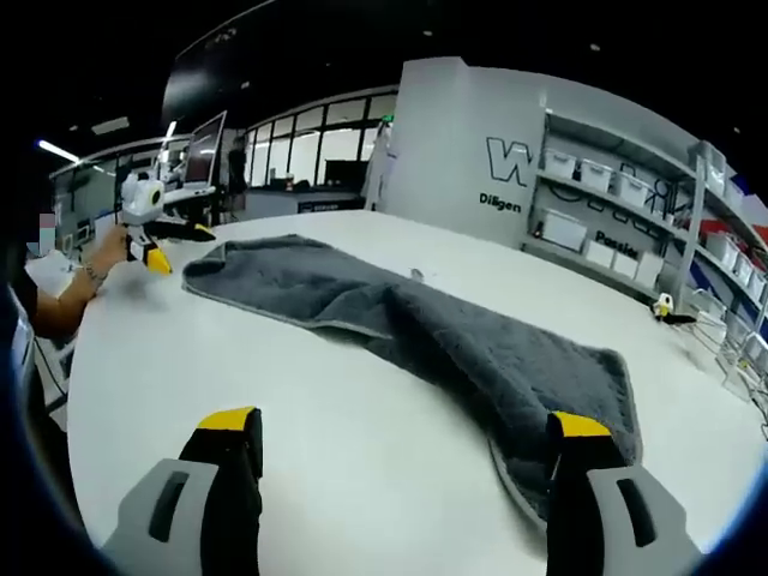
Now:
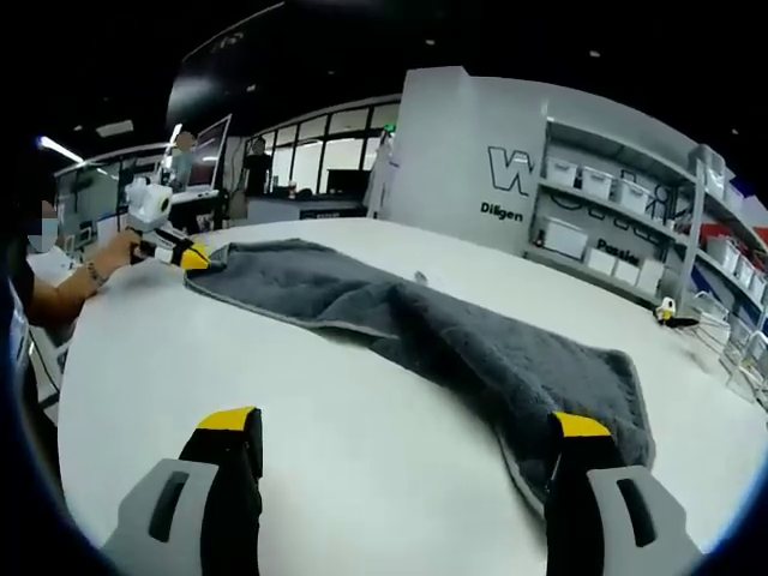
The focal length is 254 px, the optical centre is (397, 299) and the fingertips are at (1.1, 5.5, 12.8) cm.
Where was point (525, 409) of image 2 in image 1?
[511, 413]
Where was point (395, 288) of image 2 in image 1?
[390, 289]
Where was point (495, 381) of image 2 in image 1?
[484, 384]
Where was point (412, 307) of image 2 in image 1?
[405, 309]
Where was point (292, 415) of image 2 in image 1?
[290, 416]
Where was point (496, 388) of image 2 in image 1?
[485, 392]
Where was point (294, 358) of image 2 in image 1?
[293, 359]
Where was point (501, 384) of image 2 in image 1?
[490, 388]
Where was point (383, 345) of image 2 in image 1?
[378, 344]
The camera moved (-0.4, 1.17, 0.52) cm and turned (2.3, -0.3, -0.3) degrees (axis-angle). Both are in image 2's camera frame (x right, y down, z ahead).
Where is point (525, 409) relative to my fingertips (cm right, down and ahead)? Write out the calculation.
Match in image 1: (511, 413)
Lens distortion: noticeable, but triangulation still works here
With the camera's turn undone = (511, 413) rotated by (-2.3, 0.3, 0.3) degrees = (514, 426)
Shift in y = 426 - 409 = 17 px
Pixels from centre = 426 - 299 = 127 px
Depth = (focal length * move down - pixels from centre * move ahead) / shift = (254 * 1.17 - 127 * 0.52) / 17 = (297.18 - 66.04) / 17 = 231.14 / 17 = 13.6 cm
Right of the camera: about 8.1 cm
Down from the camera: about 7.0 cm
From the fingertips = (right, down, depth) - fingertips = (8.1, 7.0, 13.6) - (1.1, 5.5, 12.8) = (7.0, 1.5, 0.8) cm
Between the fingers? no
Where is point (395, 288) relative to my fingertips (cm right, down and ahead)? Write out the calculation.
Match in image 1: (390, 289)
Lens distortion: small
With the camera's turn undone = (390, 289) rotated by (-2.3, 0.3, 0.3) degrees = (391, 299)
Shift in y = 299 - 288 = 11 px
Pixels from centre = 299 - 299 = 0 px
Depth = (focal length * move down - pixels from centre * move ahead) / shift = (254 * 1.17 - 0 * 0.52) / 11 = (297.18 - 0) / 11 = 297.18 / 11 = 27.0 cm
Right of the camera = (x - centre x) * depth / focal length = (395 - 397) * 27.0 / 254 = -0.2 cm
Down from the camera = (y - centre y) * depth / focal length = (288 - 299) * 27.0 / 254 = -1.2 cm
From the fingertips = (right, down, depth) - fingertips = (-0.2, -1.2, 27.0) - (1.1, 5.5, 12.8) = (-1.3, -6.7, 14.2) cm
Between the fingers? no
